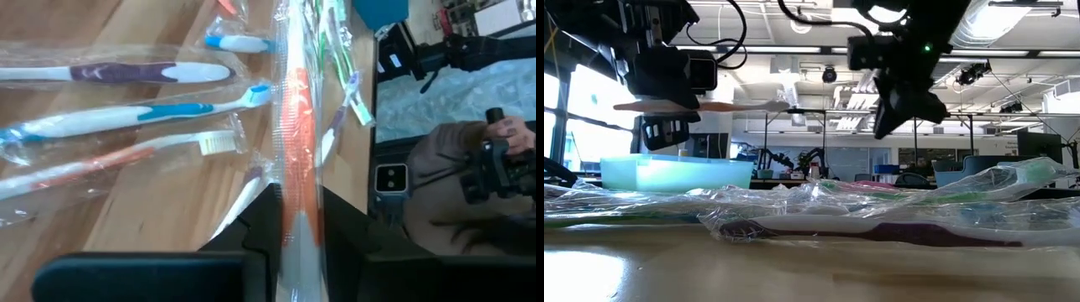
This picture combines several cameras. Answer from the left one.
### From the camera, how far is point (134, 110)?
15.8 centimeters

### Which has the larger distance to the camera, point (373, 14) or point (147, 161)?
point (373, 14)

### What's the distance between point (147, 161) and point (323, 151)?
19.1 centimeters

### Quick check: how far is point (134, 110) from point (29, 223)?
7.3 centimeters

### Which is the more distant of point (323, 151) and point (242, 69)?
point (323, 151)

### What's the camera depth reading for point (358, 75)?
37.7 centimeters

